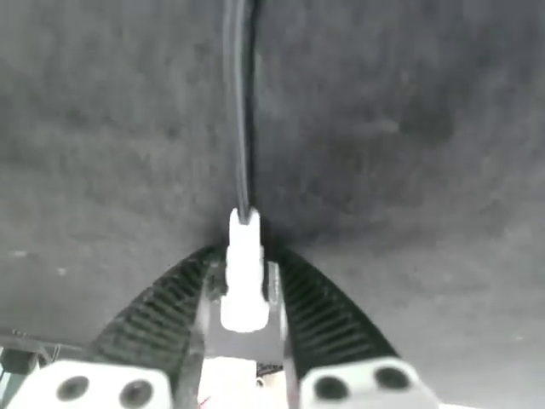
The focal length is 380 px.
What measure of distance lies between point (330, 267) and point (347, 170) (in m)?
0.051

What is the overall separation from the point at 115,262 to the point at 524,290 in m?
0.148

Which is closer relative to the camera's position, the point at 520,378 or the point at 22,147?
the point at 22,147

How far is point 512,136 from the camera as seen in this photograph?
8.0cm

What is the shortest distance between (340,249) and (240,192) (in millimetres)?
41

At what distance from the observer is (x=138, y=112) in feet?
0.263

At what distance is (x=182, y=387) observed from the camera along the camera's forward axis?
0.082 metres

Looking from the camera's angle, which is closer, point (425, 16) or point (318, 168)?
point (425, 16)

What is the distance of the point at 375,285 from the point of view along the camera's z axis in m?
0.143

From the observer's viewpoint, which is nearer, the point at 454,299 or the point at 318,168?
the point at 318,168

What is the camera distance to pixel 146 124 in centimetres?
8.3

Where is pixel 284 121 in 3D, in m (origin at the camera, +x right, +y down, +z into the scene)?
(0.001, -0.017, 0.080)

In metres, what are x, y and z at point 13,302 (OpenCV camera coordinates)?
(-0.122, 0.045, 0.175)

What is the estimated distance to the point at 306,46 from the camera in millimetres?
66

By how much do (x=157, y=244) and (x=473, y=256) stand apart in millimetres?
101

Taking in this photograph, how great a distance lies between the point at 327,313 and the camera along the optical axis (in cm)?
9.8

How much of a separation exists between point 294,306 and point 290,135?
46mm

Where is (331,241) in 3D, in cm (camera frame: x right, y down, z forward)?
(1.6, 1.1, 11.8)

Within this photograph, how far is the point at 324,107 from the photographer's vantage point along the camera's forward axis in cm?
7.6

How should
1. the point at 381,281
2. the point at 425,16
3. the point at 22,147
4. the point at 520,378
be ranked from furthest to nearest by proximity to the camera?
the point at 520,378
the point at 381,281
the point at 22,147
the point at 425,16

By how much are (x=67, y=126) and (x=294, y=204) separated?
0.185ft

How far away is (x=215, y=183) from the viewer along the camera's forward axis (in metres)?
0.099

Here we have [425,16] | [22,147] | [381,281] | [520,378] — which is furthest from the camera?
[520,378]
